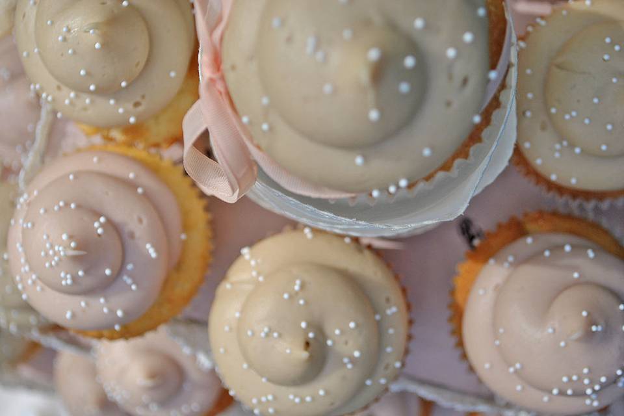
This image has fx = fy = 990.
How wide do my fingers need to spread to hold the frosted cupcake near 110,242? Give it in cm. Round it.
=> 7 centimeters
